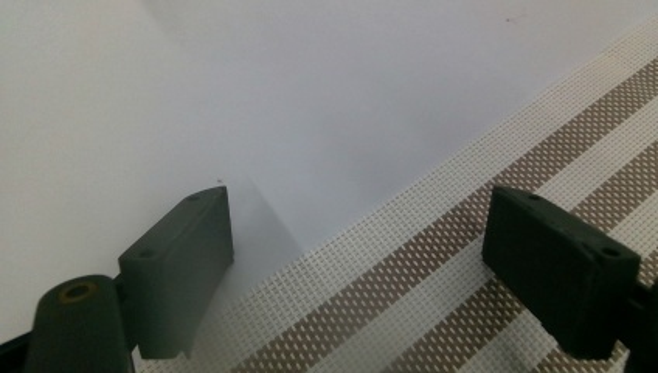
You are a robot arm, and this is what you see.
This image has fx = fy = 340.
> Please identify which of the surface at (218, 39) and the surface at (53, 145) is nearest the camera.
surface at (53, 145)
> Between the striped placemat at (452, 272) and the surface at (601, 216), what's the distance (mm)? Number only.
54
> I'd like to know the distance between the surface at (301, 274) and the surface at (380, 153). [mm] Number only.
49
> Tell me the distance between the camera and the striped placemat at (452, 272). [mm] Number only.
100
> Compute the depth of the surface at (176, 213) in camera coordinates. [mm] Number only.
75
> How far does the surface at (404, 218) lie from the point of view of this shot (mm)? Number only.
107
> Given 70 mm, is the surface at (301, 274) nearer the camera than that? Yes or no?
no
> Please report the distance between the lens and the surface at (380, 153). [mm] Number only.
118
